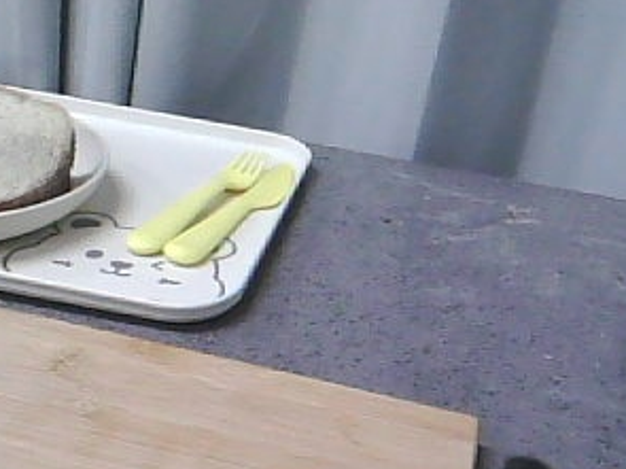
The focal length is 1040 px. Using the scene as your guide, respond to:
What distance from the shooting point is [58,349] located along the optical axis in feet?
1.453

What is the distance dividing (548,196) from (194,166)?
248 millimetres

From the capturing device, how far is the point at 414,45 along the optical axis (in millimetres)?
750

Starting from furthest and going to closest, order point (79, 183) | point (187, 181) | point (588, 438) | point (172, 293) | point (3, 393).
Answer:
point (187, 181) > point (79, 183) > point (172, 293) > point (588, 438) > point (3, 393)

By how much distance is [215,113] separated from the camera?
0.821 metres

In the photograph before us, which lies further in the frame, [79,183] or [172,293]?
[79,183]

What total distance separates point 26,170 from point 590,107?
1.357 ft

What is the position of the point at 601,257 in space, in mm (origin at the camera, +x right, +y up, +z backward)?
(177, -14, -642)

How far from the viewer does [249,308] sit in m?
0.527

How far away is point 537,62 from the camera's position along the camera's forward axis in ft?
2.510

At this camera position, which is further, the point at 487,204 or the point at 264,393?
the point at 487,204

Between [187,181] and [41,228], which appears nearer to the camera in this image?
[41,228]

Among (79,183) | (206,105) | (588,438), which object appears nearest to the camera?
(588,438)

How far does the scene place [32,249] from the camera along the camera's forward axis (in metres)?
0.550

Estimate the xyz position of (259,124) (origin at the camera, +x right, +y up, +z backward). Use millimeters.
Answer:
(-42, 87, -830)

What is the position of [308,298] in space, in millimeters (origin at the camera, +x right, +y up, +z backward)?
(-2, -34, -547)

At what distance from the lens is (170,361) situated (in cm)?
44.3

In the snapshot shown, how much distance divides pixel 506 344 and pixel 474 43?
29.5 cm

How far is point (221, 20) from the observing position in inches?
30.81

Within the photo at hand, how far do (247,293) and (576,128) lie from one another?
13.21 inches

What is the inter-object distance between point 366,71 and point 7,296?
362 millimetres

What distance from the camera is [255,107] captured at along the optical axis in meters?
0.826

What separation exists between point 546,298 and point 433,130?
225 mm
